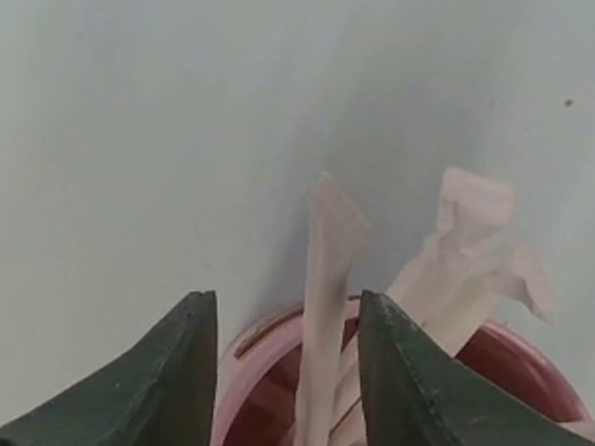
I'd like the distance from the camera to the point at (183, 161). The depth is 33.9 centimeters.
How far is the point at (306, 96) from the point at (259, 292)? Roughly 9.1 centimeters in a straight line.
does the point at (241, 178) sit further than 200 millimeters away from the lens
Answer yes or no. yes
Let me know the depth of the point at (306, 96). The camera is 34.7 centimeters from the point at (306, 96).
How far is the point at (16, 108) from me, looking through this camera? I'd say 33.3 centimeters.
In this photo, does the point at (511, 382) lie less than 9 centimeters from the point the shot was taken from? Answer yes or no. no
